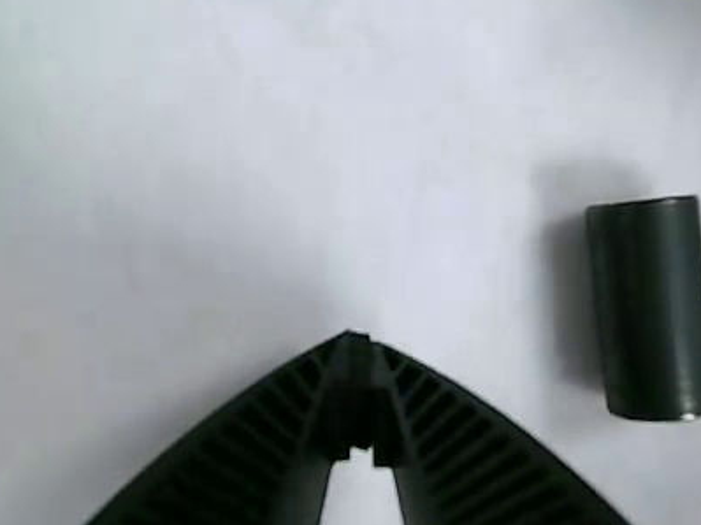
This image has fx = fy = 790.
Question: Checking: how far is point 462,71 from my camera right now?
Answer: 0.135m.

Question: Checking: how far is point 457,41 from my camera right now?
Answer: 0.135m.

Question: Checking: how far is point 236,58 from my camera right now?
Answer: 0.134m.

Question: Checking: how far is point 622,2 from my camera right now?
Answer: 0.135m.

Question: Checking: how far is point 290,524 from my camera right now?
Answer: 0.097m.

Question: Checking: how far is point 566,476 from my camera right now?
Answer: 0.096m.

